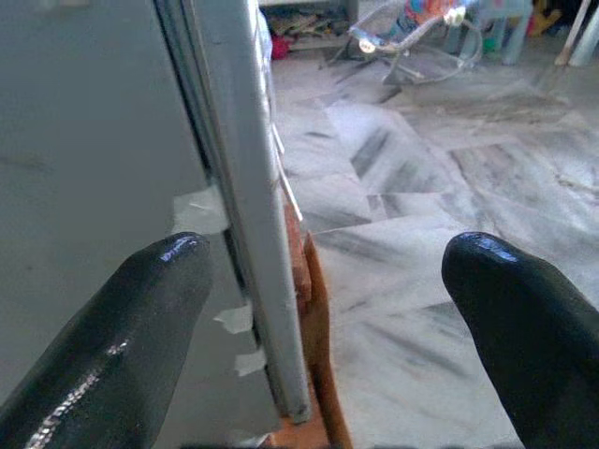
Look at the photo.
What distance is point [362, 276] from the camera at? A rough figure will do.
1.03 m from the camera.

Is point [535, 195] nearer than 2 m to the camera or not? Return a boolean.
true

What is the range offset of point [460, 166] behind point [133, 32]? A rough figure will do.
1.21 m more distance.

